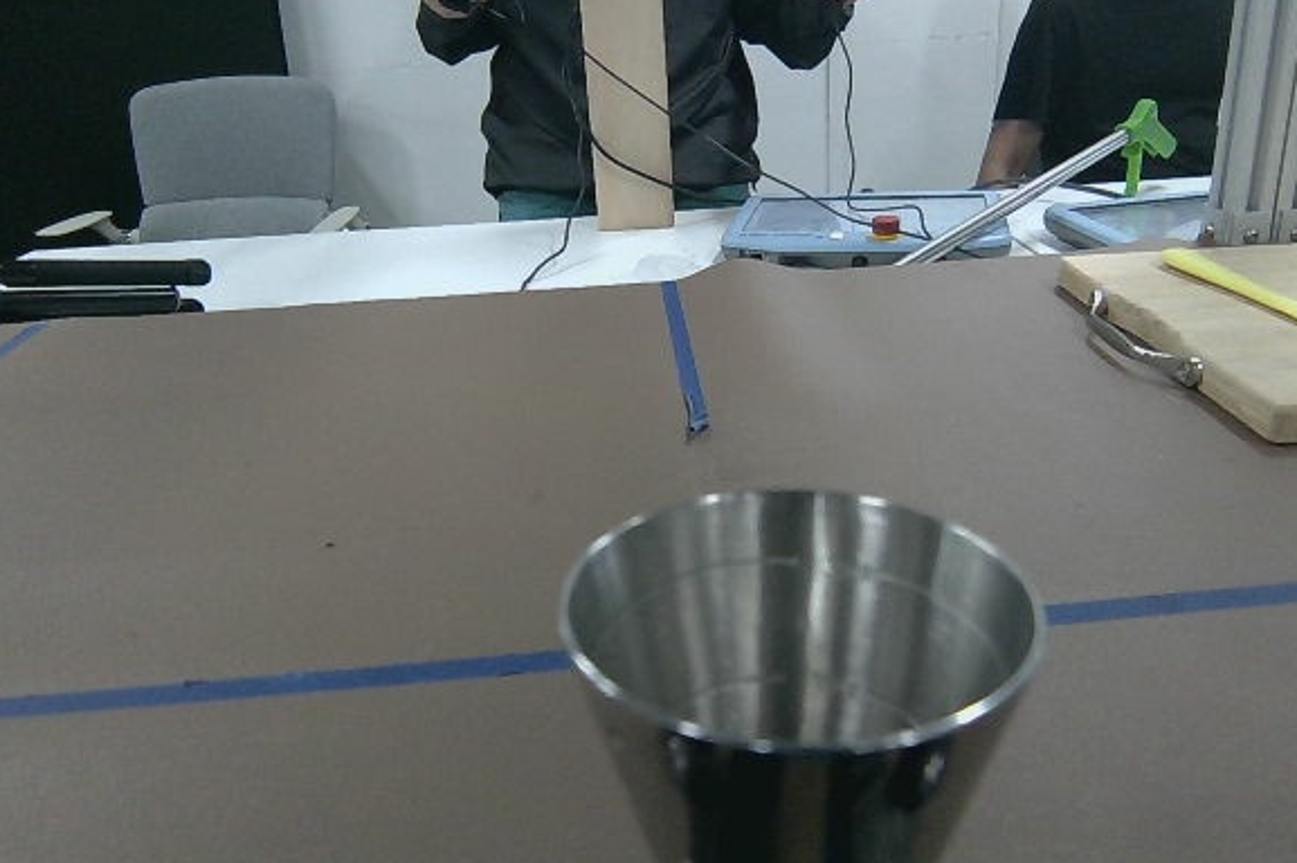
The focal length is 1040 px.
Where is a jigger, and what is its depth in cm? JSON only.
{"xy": [808, 661], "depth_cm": 18.2}
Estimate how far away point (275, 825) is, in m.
0.26
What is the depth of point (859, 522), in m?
0.18
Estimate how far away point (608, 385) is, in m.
0.53
